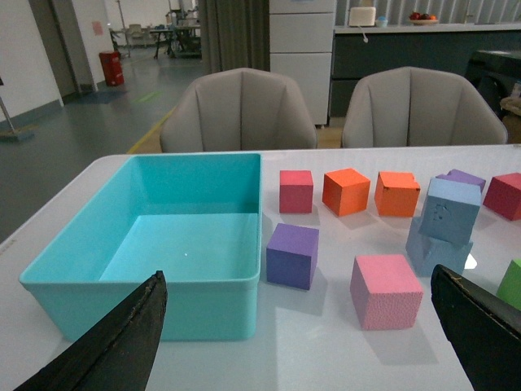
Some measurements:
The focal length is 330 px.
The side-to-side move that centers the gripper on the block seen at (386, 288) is five inches right.
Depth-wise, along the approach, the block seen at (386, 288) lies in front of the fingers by seven inches.
